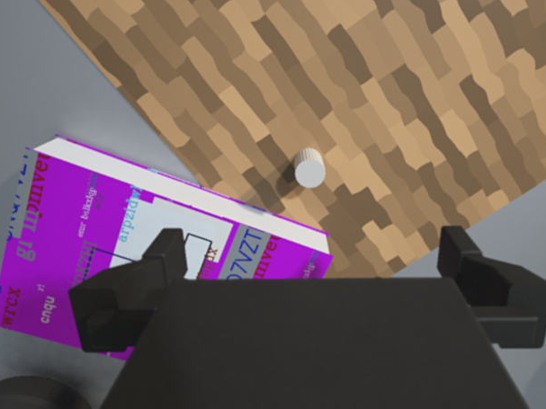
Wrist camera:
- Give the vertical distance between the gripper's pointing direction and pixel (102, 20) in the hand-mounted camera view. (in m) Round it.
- Up: 0.08 meters.
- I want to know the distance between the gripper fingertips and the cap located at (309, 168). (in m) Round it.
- 0.09 meters.
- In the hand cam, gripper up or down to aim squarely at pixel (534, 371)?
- Down.
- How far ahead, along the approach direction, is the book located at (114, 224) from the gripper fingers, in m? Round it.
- 0.08 meters.
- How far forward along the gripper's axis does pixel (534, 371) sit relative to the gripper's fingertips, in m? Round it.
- 0.13 meters.
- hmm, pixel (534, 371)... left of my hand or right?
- Right.
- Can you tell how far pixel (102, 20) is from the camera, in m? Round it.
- 0.23 meters.
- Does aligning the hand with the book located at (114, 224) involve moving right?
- No.
